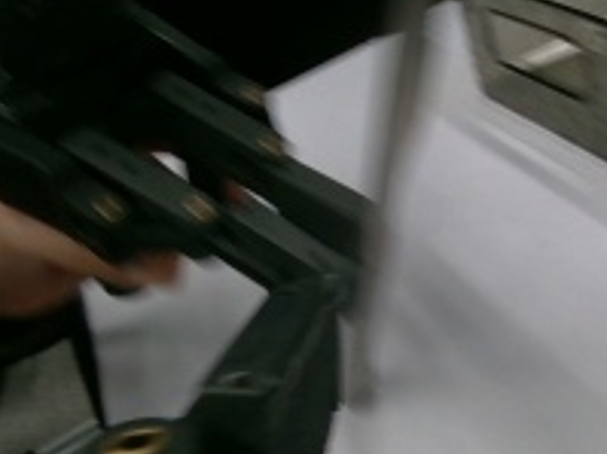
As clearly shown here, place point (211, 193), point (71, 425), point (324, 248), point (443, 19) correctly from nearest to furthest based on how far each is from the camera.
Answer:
point (324, 248)
point (211, 193)
point (443, 19)
point (71, 425)

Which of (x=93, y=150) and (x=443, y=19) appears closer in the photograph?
(x=93, y=150)

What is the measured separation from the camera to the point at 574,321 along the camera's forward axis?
0.24 meters

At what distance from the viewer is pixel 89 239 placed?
0.19 m

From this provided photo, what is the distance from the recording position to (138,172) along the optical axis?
19.1 cm

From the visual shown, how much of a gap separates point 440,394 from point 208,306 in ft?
0.48

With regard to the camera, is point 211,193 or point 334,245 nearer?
point 334,245

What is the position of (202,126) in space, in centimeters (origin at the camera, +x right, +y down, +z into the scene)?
(-2.8, -2.9, 20.7)

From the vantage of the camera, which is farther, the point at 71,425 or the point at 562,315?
the point at 71,425

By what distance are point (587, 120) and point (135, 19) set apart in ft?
0.67

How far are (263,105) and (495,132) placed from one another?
0.633 feet

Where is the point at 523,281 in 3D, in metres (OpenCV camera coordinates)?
(0.093, 0.023, 0.270)

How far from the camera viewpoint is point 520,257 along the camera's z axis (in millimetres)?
281

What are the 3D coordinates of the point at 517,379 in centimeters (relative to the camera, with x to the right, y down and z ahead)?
(7.9, 5.7, 23.4)

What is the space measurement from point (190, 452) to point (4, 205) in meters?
0.17

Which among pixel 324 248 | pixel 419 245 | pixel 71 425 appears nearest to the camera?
pixel 324 248

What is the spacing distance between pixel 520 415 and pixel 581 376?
2.7 cm

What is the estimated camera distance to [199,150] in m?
0.21

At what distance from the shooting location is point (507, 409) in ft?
0.74

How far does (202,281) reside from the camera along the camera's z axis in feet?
1.22

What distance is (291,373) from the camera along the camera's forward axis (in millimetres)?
73

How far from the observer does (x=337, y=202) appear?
0.19 m

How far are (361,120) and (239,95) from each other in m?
0.23
